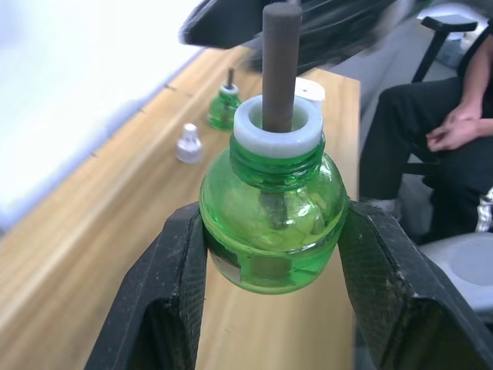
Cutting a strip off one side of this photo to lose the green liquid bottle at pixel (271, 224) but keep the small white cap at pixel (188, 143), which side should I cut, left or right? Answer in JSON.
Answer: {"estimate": "right"}
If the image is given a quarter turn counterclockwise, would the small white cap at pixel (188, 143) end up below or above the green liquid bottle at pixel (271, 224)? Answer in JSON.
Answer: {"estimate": "below"}
